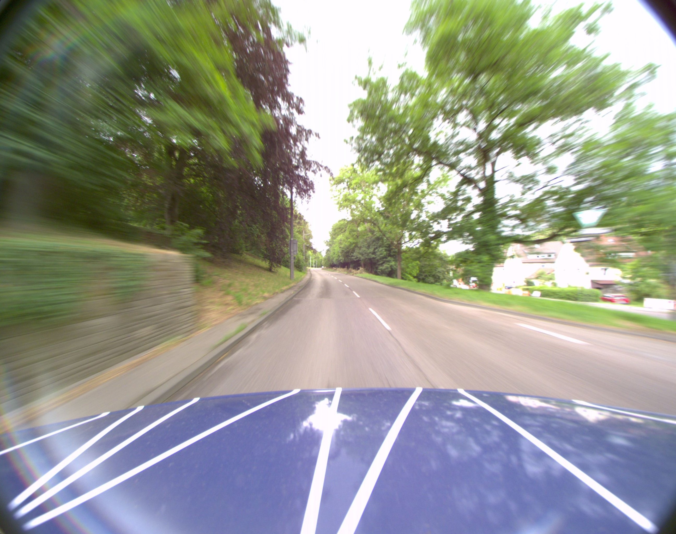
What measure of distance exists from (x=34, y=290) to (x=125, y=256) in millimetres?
1602

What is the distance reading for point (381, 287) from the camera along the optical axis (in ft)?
58.6

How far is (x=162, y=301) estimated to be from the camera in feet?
15.1

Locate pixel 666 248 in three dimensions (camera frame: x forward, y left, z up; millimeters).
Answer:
(8009, -11026, 710)

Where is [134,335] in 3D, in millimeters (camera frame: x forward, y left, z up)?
(3981, 3426, -1109)

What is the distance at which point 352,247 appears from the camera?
48.1 metres

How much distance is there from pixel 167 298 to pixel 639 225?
1542cm

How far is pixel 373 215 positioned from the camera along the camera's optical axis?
88.3ft

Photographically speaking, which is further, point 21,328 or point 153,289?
point 153,289

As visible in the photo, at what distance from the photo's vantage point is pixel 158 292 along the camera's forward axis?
458 cm

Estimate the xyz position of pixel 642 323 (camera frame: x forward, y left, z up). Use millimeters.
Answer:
(6871, -8769, -1546)

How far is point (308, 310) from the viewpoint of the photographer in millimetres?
9247

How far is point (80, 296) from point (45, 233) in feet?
6.98

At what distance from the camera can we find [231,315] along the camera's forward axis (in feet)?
24.5

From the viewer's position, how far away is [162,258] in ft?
17.8

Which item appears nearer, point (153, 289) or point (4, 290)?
point (4, 290)

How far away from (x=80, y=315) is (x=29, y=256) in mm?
893

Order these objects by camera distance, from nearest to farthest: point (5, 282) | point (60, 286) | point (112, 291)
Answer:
point (5, 282)
point (60, 286)
point (112, 291)

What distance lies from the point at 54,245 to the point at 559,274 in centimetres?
6497

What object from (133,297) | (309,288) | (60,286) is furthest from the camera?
(309,288)

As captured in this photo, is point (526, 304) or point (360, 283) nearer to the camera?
point (526, 304)

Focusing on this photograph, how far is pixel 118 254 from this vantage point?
4.24 metres

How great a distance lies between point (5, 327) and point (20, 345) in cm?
32
